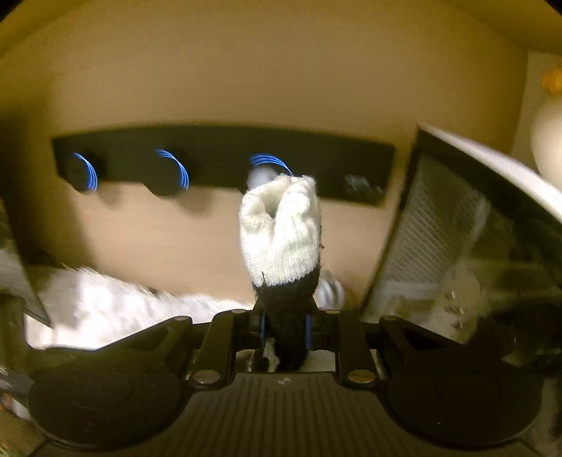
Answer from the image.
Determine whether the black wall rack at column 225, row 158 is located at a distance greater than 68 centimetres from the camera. no
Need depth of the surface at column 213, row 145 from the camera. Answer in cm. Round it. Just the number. 29
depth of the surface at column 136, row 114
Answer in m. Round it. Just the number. 0.27
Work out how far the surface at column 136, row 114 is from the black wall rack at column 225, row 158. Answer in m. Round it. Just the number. 0.14
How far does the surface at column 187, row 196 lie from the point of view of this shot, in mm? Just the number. 347
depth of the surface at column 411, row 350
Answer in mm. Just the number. 64
